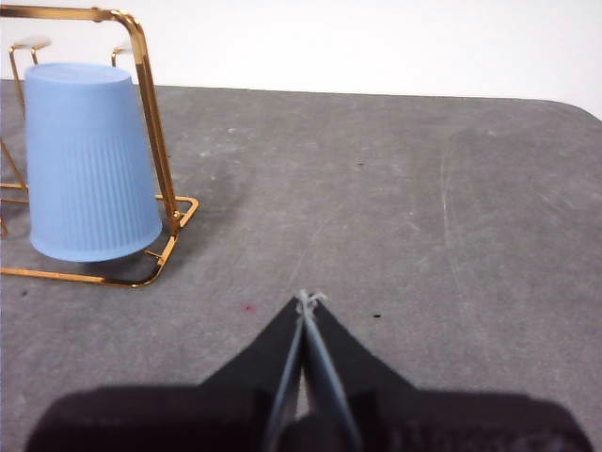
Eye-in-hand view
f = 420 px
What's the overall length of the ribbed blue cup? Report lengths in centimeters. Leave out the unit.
11.9
